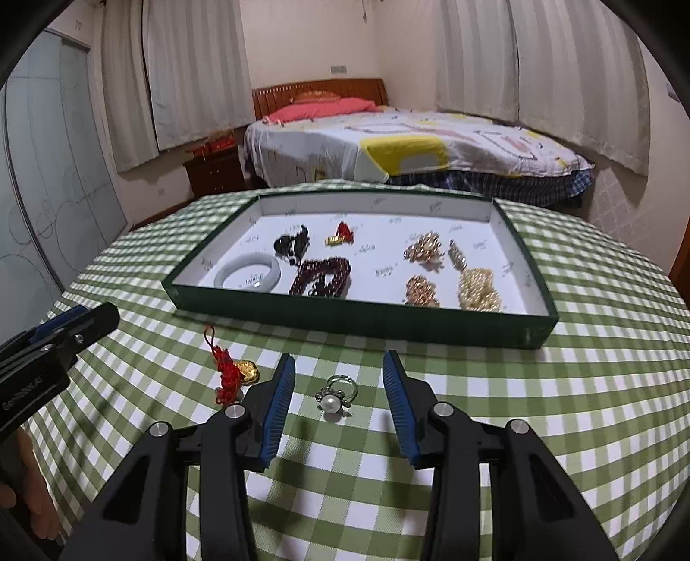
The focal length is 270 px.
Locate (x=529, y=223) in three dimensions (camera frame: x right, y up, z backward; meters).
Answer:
(0.259, 0.097, -0.276)

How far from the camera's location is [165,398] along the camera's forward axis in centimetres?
15.4

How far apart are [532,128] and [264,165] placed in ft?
5.498

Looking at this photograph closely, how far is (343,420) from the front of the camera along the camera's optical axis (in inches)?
5.44

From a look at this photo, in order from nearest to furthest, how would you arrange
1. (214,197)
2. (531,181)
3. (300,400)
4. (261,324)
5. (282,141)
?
(300,400) < (261,324) < (214,197) < (531,181) < (282,141)

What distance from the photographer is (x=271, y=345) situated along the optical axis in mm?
186

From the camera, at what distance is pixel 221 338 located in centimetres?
19.5

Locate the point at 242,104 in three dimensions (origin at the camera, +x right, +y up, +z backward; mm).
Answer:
(-802, 1628, -1708)

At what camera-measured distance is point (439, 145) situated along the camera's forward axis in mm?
490

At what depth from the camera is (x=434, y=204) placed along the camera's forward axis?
0.298 meters

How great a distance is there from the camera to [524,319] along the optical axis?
0.134 metres

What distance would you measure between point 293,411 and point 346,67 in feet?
9.613

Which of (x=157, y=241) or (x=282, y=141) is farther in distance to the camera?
(x=282, y=141)

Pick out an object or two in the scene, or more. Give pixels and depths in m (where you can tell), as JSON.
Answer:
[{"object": "gold ingot", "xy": [234, 373], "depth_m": 0.158}, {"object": "white bangle", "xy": [248, 272]}, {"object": "green tray", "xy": [345, 321], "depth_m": 0.175}, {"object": "pearl ring", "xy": [336, 394]}]

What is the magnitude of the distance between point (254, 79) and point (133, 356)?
2554 mm

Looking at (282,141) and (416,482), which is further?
(282,141)

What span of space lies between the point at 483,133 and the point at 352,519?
1079 mm

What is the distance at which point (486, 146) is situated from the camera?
57.5 centimetres
